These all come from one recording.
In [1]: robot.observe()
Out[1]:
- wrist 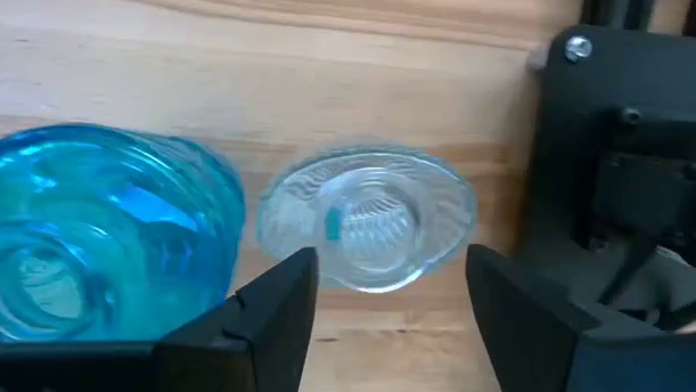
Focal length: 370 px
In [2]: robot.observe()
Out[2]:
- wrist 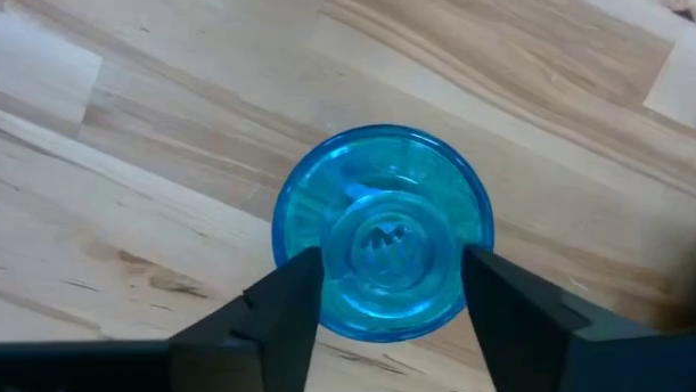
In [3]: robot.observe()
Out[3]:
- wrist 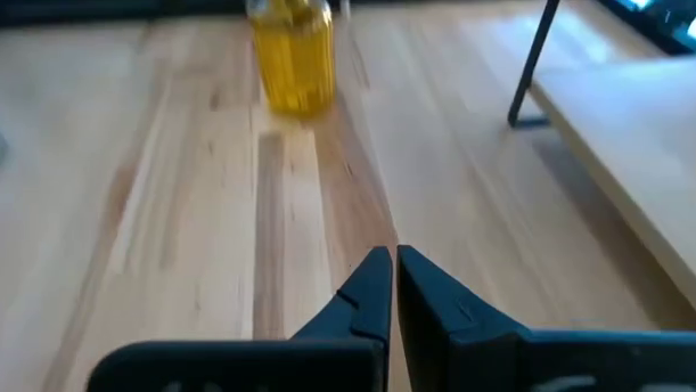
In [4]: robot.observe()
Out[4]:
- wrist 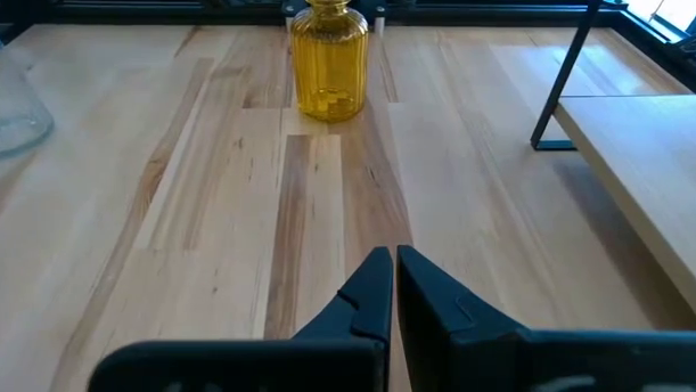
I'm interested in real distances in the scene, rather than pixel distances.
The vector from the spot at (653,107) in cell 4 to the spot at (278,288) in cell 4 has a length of 0.30 m.
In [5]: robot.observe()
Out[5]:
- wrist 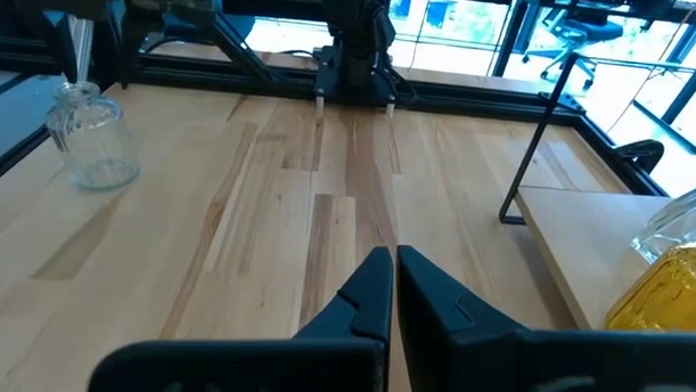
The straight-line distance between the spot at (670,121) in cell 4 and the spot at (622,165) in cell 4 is 0.07 m.
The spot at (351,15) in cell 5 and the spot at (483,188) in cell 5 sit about 0.28 m from each other.
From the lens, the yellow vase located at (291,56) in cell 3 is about 0.28 m away.
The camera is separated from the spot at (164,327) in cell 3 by 0.20 m.
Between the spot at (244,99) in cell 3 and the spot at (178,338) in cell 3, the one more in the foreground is the spot at (178,338) in cell 3.
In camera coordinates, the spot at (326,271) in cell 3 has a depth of 0.22 m.
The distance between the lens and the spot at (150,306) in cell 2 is 0.20 m.
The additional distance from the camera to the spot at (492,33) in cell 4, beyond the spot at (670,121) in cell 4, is 0.20 m.
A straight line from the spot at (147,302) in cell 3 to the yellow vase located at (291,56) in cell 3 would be 0.19 m long.
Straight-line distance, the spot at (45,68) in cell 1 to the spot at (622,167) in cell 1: 0.23 m.
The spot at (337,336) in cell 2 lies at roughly 0.20 m from the camera.
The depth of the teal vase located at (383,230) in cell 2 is 0.11 m.
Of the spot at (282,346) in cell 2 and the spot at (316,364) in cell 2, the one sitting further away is the spot at (316,364) in cell 2.
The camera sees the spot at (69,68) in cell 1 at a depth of 0.16 m.
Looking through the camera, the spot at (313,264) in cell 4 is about 0.22 m away.
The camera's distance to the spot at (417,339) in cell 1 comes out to 0.20 m.
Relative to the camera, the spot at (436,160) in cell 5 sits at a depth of 0.48 m.
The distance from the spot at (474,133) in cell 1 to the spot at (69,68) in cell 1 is 0.18 m.
